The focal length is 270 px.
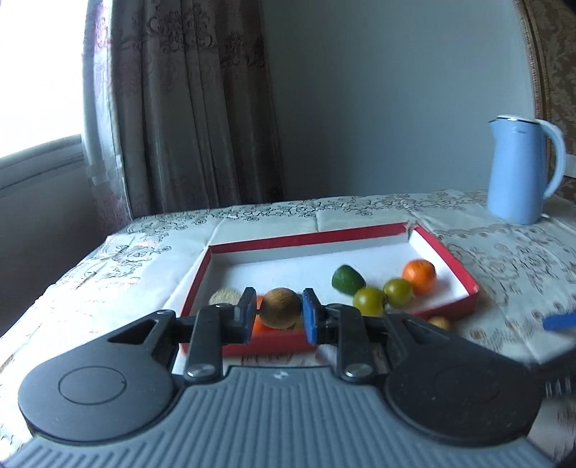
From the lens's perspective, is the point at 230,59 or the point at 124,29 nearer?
the point at 124,29

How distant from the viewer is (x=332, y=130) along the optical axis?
116.8 centimetres

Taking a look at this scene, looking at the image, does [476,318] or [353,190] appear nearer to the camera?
[476,318]

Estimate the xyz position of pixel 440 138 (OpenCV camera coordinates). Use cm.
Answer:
(68.3, -38.6, 95.2)

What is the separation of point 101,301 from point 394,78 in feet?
4.049

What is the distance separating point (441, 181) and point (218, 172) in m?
0.945

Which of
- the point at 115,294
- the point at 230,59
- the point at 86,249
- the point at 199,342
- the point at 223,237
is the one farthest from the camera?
the point at 230,59

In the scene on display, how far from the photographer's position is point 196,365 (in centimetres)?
6.4

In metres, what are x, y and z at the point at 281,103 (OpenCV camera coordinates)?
(0.004, -0.618, 1.228)

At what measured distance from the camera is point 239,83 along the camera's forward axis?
3.505 ft

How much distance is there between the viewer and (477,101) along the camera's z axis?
80.9cm

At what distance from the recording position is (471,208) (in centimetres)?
50.3

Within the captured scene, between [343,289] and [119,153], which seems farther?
[119,153]

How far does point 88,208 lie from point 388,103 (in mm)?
1219

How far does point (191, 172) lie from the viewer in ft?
2.800

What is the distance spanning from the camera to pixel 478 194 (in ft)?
1.932

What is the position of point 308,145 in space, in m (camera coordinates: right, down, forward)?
(0.134, -0.403, 1.247)

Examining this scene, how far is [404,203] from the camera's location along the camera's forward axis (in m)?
0.572

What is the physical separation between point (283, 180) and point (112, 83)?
96.3 cm

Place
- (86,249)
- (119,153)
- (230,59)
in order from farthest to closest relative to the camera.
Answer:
(230,59) → (86,249) → (119,153)

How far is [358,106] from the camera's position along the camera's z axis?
106.9cm

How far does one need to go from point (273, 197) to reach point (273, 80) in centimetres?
61.1

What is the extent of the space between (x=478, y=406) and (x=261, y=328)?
208 mm
